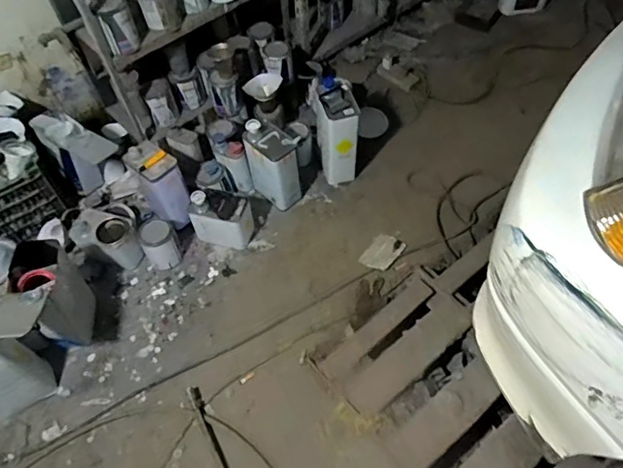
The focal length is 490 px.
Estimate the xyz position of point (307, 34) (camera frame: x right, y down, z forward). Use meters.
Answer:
(-0.015, -0.792, 1.937)

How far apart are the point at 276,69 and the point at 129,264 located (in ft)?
2.873

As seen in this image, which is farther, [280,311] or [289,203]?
[289,203]

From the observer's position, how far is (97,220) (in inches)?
60.56

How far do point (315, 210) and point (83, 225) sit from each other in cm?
77.1

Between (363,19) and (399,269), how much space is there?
1.219 meters

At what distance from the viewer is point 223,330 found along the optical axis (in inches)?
57.10

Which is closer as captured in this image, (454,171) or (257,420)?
(257,420)

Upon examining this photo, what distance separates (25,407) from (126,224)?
584mm

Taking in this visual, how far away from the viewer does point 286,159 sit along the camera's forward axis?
1.568m

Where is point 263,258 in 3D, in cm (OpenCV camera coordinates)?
(-16.1, 8.2, 163.3)

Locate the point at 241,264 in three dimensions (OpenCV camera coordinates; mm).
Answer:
(-232, 102, 1622)

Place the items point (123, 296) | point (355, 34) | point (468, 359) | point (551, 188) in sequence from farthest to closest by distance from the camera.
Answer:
point (355, 34)
point (123, 296)
point (468, 359)
point (551, 188)

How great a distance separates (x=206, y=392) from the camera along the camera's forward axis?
1351 mm

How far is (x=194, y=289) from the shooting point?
5.129 ft

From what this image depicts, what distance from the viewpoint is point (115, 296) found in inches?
61.45

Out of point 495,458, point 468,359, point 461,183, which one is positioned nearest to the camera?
point 495,458

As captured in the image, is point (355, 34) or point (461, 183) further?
point (355, 34)

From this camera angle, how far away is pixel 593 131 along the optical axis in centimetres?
75.9

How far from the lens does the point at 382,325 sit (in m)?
1.446

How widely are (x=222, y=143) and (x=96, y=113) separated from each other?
752mm

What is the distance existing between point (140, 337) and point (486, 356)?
3.255 feet

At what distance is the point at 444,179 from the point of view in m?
1.794
